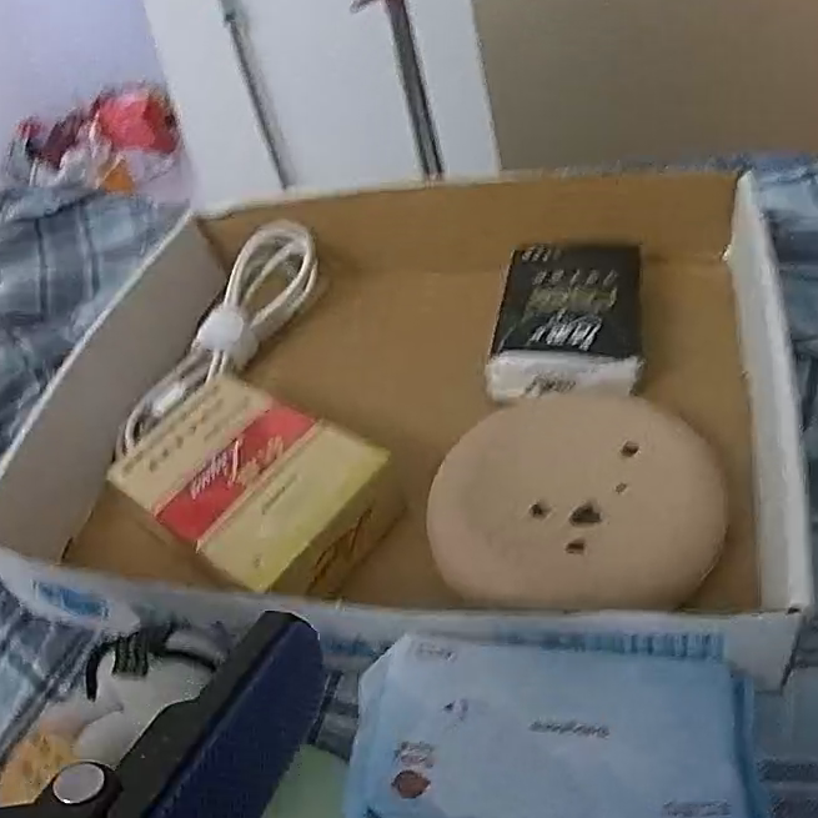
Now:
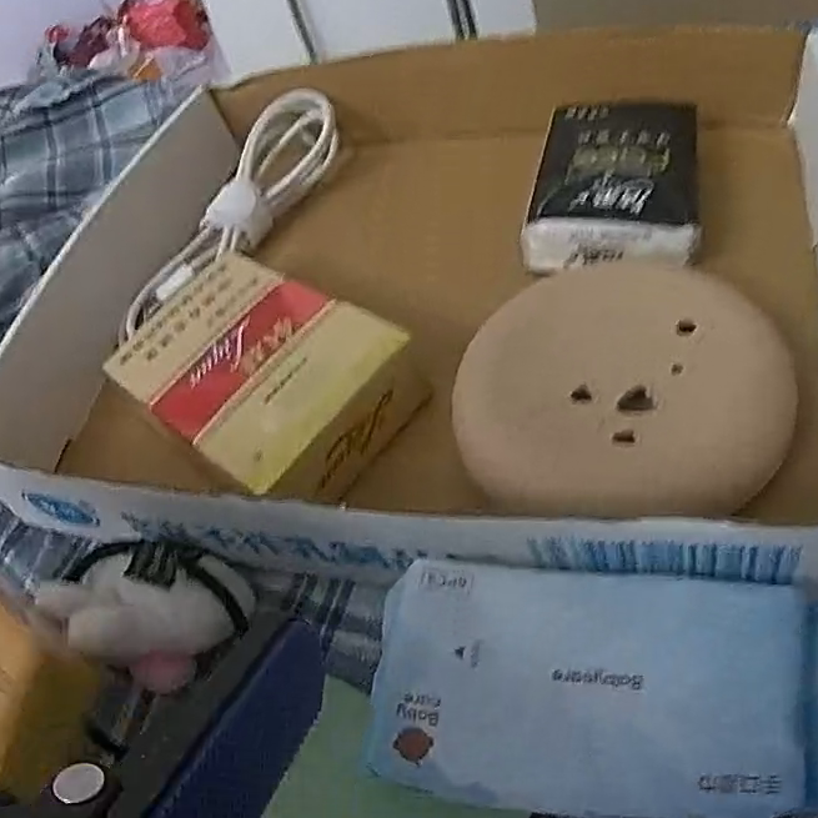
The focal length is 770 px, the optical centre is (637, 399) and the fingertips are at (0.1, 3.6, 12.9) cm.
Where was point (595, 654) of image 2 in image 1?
[568, 709]
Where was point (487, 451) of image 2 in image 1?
[457, 557]
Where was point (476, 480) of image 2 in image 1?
[448, 582]
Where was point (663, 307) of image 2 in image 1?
[610, 432]
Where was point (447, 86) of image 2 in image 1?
[416, 225]
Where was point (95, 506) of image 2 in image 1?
[105, 597]
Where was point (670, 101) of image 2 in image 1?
[616, 242]
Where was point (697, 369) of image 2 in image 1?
[639, 486]
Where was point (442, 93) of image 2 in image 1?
[411, 231]
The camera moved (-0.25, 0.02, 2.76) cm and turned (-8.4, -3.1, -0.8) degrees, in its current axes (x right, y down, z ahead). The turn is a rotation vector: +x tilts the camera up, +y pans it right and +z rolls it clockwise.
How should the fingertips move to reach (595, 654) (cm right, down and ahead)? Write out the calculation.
Same point in image 1: (568, 709)
Lens distortion: too large to triangulate
Estimated depth ≈ 12.0 cm
Right of the camera = (x − centre x) × depth / focal length = (595 − 637) × 12.0 / 770 = -0.7 cm
Down from the camera = (y − centre y) × depth / focal length = (654 − 399) × 12.0 / 770 = 4.0 cm
From the fingertips = (right, down, depth) − fingertips = (-0.7, 4.0, 12.0) − (0.1, 3.6, 12.9) = (-0.8, 0.4, -0.9) cm
Between the fingers? yes
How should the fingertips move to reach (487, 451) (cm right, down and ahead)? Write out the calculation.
Same point in image 1: (457, 557)
Lens distortion: too large to triangulate
Estimated depth ≈ 16.6 cm
Right of the camera = (x − centre x) × depth / focal length = (487 − 637) × 16.6 / 770 = -3.2 cm
Down from the camera = (y − centre y) × depth / focal length = (451 − 399) × 16.6 / 770 = 1.1 cm
From the fingertips = (right, down, depth) − fingertips = (-3.2, 1.1, 16.6) − (0.1, 3.6, 12.9) = (-3.3, -2.5, 3.7) cm
Between the fingers? no
